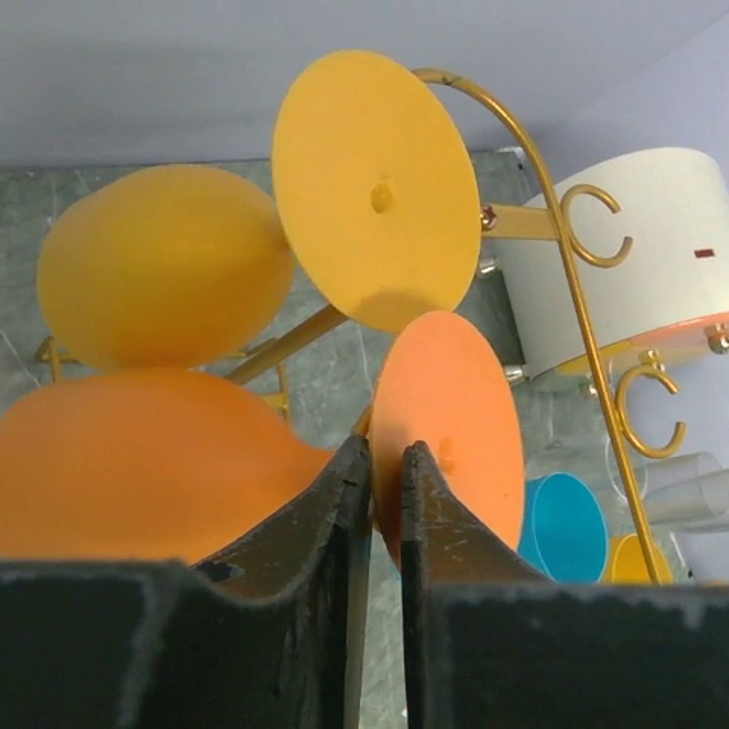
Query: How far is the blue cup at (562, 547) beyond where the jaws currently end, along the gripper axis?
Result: 5.0 inches
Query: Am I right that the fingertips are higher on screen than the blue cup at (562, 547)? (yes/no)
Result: Yes
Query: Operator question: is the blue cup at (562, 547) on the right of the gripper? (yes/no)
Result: Yes
